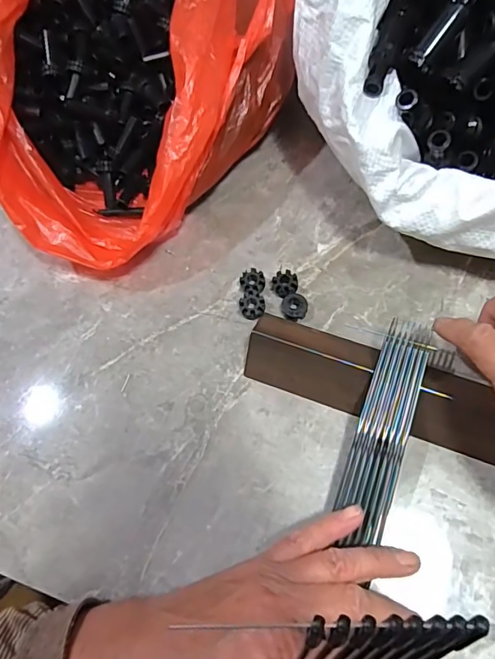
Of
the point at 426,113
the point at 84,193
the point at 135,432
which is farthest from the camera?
the point at 84,193

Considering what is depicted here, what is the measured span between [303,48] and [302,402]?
24.3 centimetres

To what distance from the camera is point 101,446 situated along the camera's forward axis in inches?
13.81

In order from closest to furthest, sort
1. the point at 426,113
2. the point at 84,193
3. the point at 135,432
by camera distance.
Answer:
1. the point at 426,113
2. the point at 135,432
3. the point at 84,193

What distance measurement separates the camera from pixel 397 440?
0.312 meters

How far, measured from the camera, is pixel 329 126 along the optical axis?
32.7 centimetres

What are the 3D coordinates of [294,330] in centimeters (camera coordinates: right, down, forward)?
(3.4, 0.1, 35.8)

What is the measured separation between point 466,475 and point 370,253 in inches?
6.68

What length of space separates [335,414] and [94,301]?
0.201 metres

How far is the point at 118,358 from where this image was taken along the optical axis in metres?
0.371

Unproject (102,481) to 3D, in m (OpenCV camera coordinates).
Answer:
(-0.098, 0.102, 0.344)

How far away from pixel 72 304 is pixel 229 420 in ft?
0.510

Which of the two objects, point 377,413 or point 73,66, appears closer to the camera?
point 377,413

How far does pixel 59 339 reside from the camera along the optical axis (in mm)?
382

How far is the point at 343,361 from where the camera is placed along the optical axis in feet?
1.116

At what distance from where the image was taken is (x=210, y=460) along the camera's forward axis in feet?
1.117

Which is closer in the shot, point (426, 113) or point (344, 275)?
point (426, 113)

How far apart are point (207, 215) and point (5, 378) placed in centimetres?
19.9

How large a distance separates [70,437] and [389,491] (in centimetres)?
21.7

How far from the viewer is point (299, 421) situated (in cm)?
34.4

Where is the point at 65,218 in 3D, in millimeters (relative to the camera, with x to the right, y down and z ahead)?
(-141, -87, 381)

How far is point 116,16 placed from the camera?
1.277 ft
